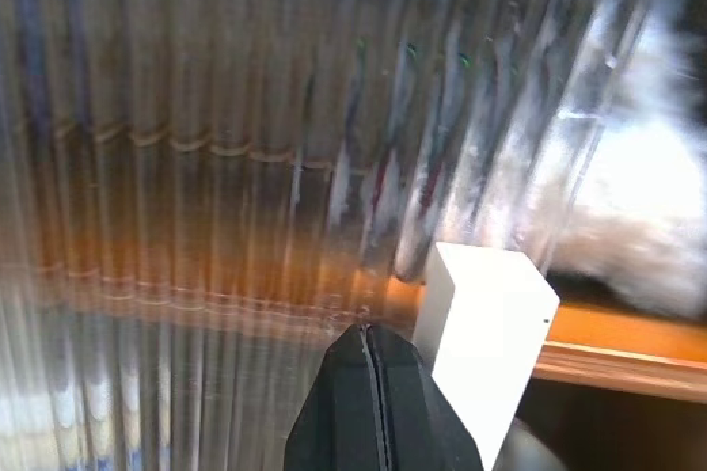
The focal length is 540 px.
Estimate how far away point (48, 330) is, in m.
0.128
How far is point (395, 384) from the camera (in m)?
0.082
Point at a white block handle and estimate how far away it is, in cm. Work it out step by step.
Pixel: (486, 334)
Edge pixels: (414, 329), (530, 375)
Size in the image = sqrt((530 - 414)^2 + (375 - 329)^2) = 125 px
True size: about 2.4 cm
Distance = focal length * true size / size in the image = 540 * 2.4 / 125 = 10.4 cm
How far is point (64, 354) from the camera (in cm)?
13.2
